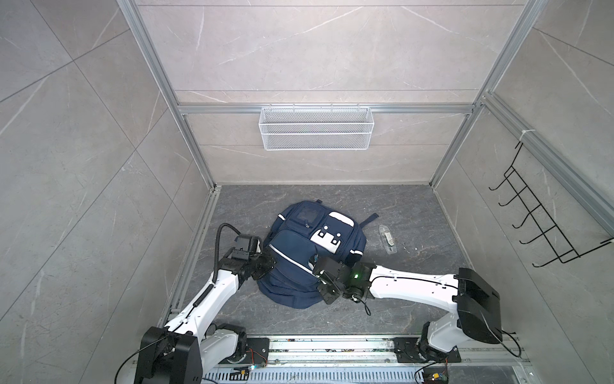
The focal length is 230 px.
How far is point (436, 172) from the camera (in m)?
1.21
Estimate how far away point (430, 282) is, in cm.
47.7
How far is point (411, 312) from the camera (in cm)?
83.3
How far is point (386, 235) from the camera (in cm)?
101.6
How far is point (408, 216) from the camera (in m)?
1.11
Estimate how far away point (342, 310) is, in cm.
83.3
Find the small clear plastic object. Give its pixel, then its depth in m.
(386, 236), 1.011 m
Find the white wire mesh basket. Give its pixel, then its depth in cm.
(286, 131), 102.3 cm
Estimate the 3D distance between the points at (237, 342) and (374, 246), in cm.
62.9
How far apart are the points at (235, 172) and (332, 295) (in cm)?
81.7
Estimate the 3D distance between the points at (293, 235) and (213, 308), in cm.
45.9
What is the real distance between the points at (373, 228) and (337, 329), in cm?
45.4
